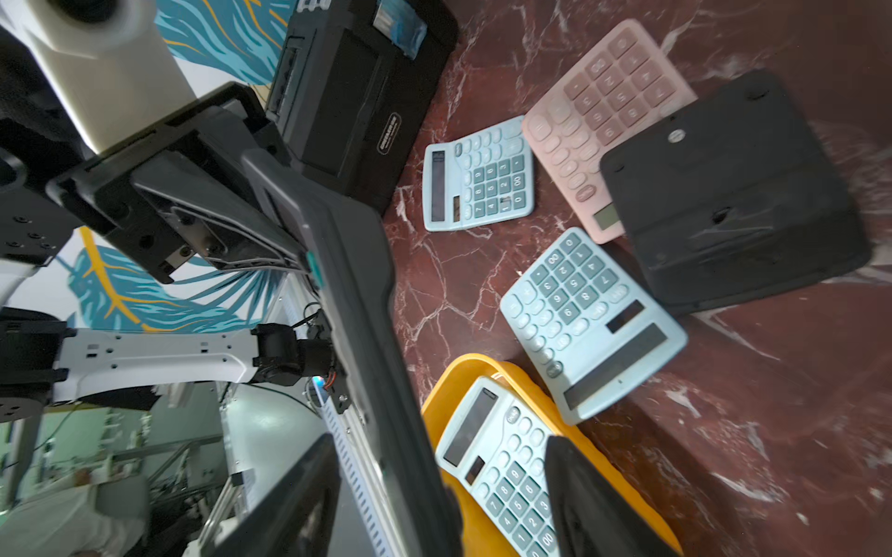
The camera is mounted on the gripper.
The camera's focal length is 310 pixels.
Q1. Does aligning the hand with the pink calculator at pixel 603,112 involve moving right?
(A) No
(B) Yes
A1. (B)

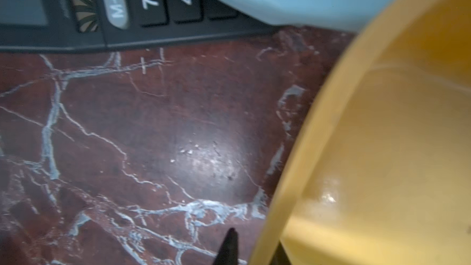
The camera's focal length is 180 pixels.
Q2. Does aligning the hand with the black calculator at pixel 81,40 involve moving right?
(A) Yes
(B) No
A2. (B)

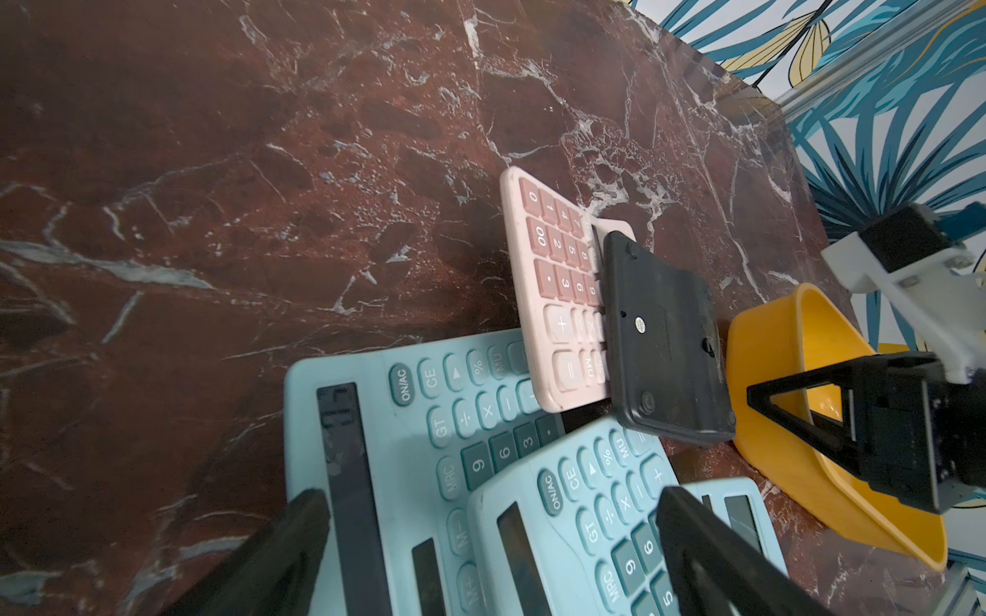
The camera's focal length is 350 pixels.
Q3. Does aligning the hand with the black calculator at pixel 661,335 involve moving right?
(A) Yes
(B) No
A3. (A)

